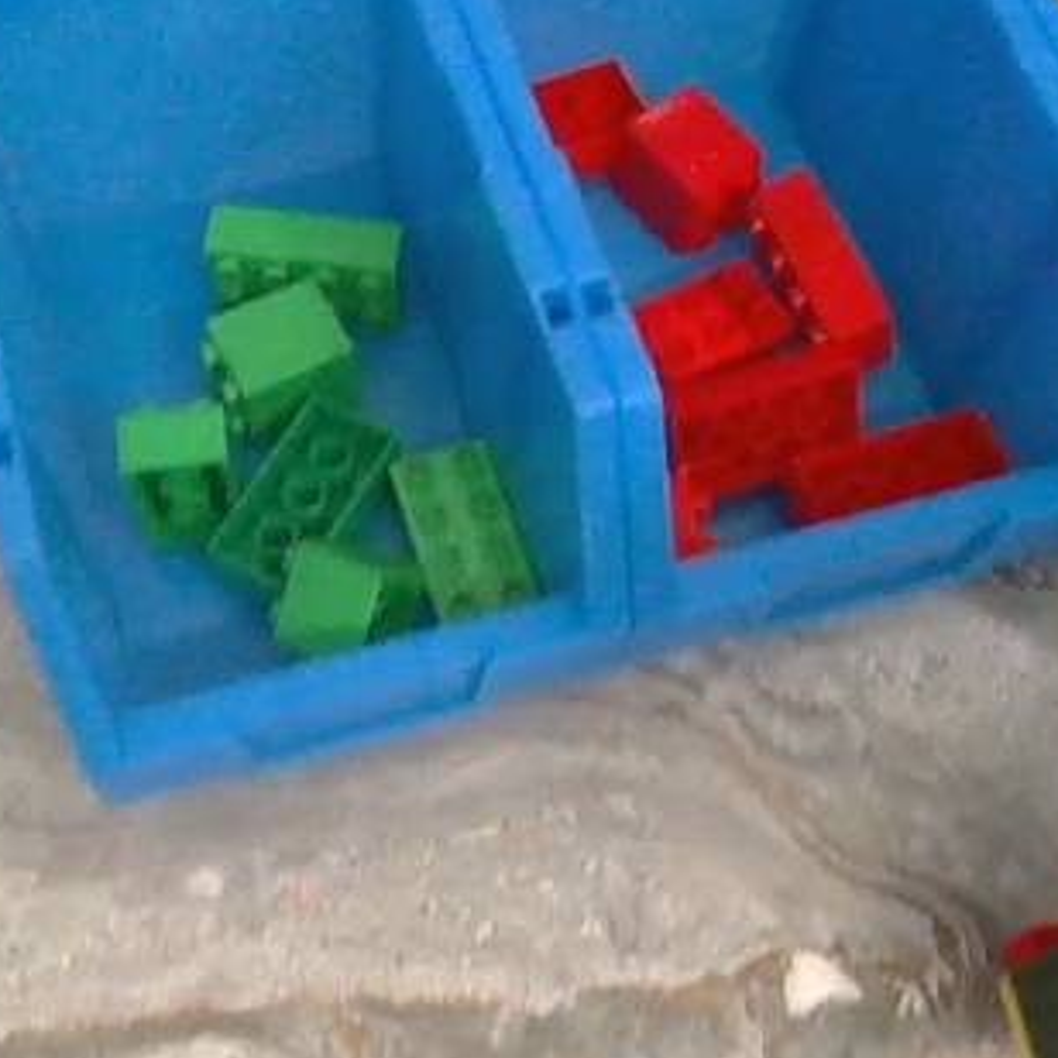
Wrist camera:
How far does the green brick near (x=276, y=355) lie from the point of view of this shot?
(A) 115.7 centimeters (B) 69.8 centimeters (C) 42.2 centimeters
C
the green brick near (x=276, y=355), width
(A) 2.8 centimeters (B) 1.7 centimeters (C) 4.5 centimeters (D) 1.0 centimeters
C
